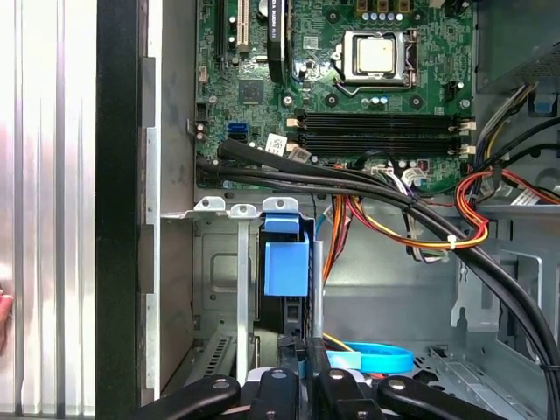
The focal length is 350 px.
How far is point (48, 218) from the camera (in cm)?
32.3
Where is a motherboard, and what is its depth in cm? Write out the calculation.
Location: (316, 82)
Edges: (197, 95), (472, 95)
Size in pixels = 472 - 197 = 275 px
True size ≈ 24.5 cm
Depth = focal length * true size / size in pixels = 350 * 24.5 / 275 = 31.2 cm
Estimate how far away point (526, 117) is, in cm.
31.2
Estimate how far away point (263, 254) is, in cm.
17.2
